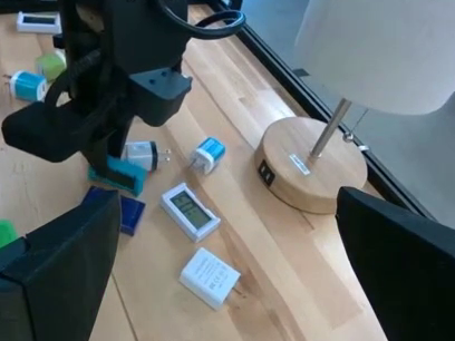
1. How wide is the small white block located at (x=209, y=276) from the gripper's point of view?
~46 mm
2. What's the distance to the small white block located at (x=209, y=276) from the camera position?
~336 mm
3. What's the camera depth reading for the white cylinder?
~257 mm
